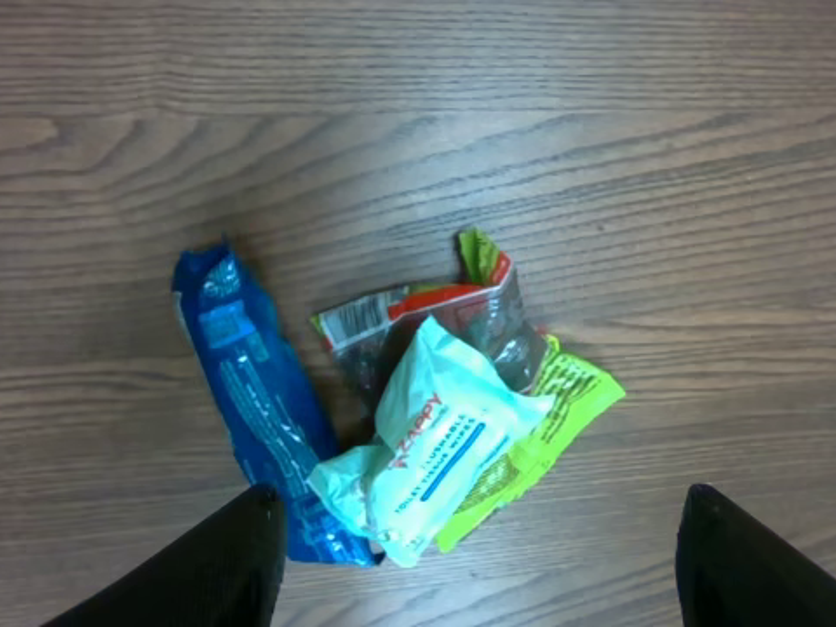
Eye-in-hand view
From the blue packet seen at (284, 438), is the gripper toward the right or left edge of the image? Right.
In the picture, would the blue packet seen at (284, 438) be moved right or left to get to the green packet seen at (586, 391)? Right.
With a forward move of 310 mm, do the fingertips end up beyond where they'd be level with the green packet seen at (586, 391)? Yes.
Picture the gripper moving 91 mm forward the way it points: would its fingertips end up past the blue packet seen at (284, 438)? No.
